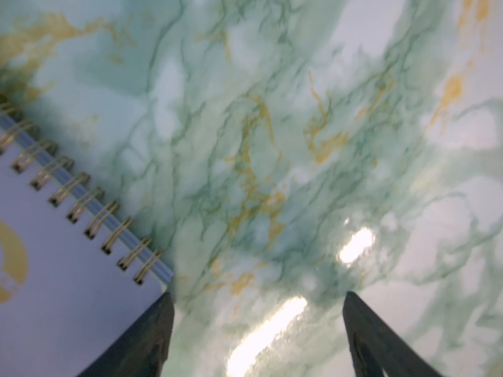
Question: How would the gripper need to translate, in its own coordinates, for its tips to touch the spiral binding located at 5,109?
Answer: 10.3 centimetres to the left, 7.5 centimetres up, 2.7 centimetres forward.

